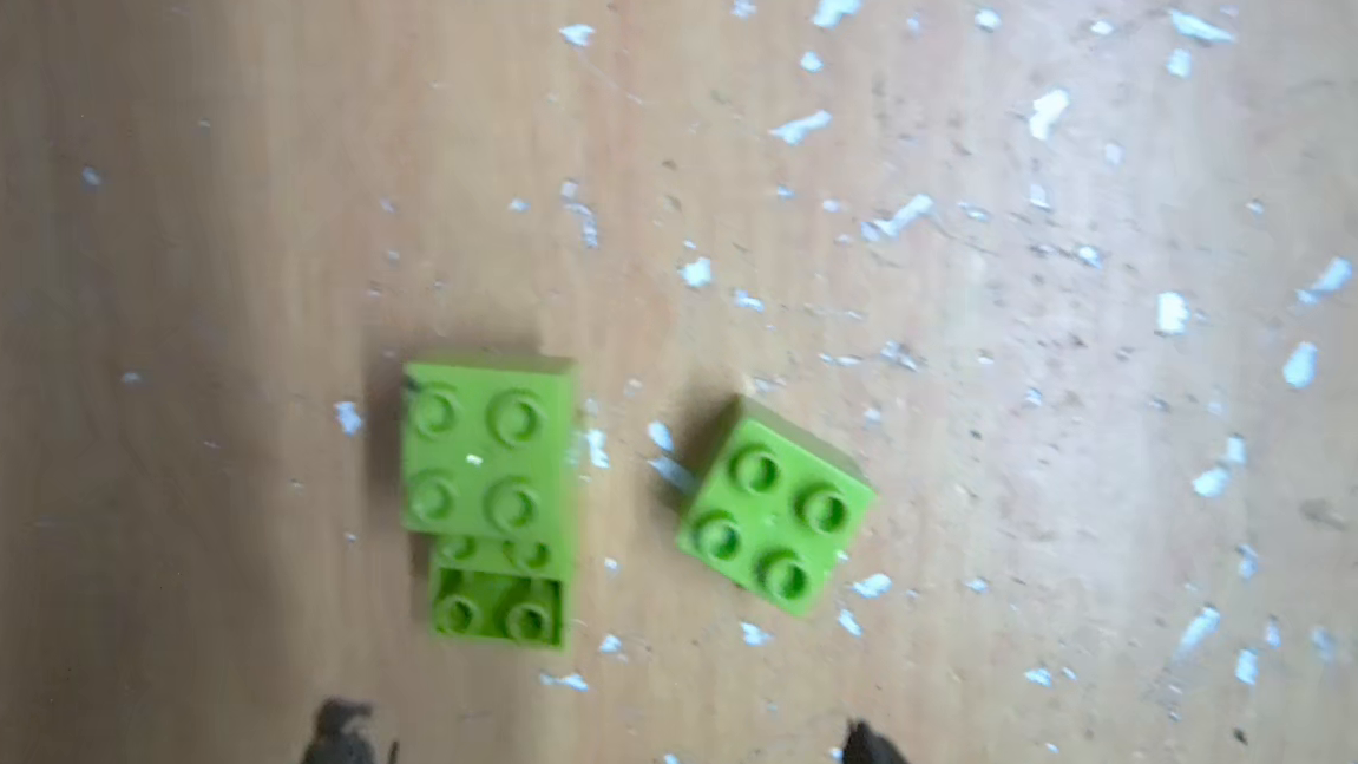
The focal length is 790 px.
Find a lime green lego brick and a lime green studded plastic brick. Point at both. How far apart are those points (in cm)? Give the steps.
Lime green lego brick: pixel (510, 608), depth ≈ 17.4 cm
Lime green studded plastic brick: pixel (776, 510), depth ≈ 16.8 cm
Difference in the image plane ≈ 6.1 cm
Depth difference = 17.4 − 16.8 = 0.6 cm
Total distance = √(difference in the image plane² + depth difference²) = √(6.1² + 0.6²) = 6.1 cm
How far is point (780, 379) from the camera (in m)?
0.183
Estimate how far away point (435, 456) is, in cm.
15.6
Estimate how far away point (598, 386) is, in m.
0.187
